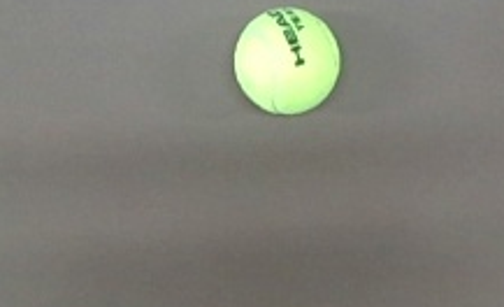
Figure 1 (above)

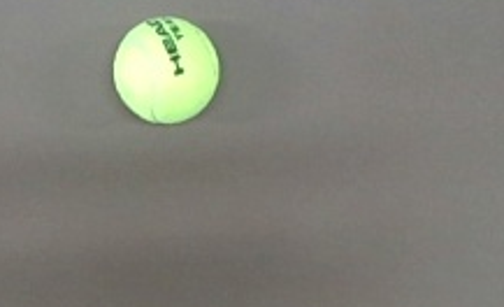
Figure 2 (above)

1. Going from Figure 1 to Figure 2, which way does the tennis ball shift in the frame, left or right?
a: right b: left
b
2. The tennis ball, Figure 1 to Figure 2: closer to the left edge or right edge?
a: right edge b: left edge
b
